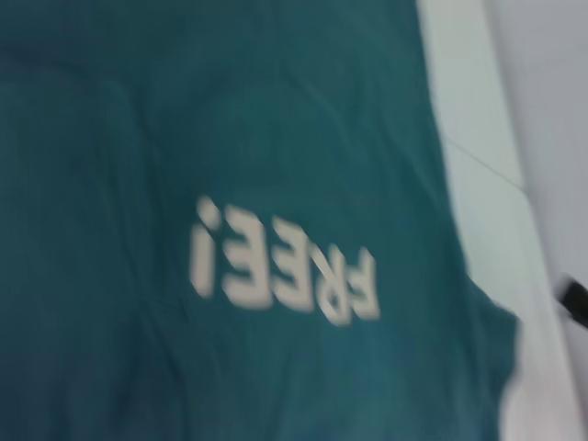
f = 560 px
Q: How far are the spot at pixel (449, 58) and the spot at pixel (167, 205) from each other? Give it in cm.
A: around 51.7 centimetres
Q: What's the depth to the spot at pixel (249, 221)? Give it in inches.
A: around 12.5 inches
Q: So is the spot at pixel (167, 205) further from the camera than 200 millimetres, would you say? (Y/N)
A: Y
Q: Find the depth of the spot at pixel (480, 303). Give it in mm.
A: around 542 millimetres
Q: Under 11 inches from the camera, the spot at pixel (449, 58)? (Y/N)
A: N
